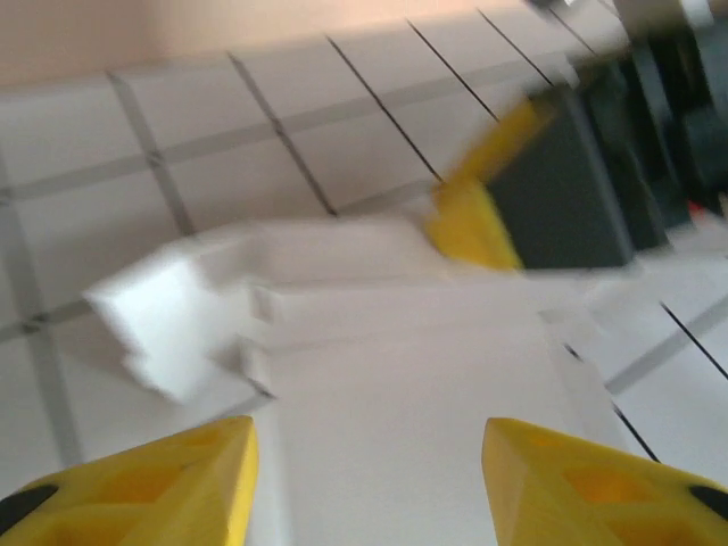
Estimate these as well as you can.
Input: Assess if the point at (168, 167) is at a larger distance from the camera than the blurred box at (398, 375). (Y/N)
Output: Y
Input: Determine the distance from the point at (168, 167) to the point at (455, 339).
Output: 24.1 cm
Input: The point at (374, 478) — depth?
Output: 25.0 cm
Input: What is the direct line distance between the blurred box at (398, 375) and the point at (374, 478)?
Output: 6.2 cm
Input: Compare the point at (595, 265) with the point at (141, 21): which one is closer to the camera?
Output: the point at (595, 265)
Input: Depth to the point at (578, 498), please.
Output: 6.2 cm
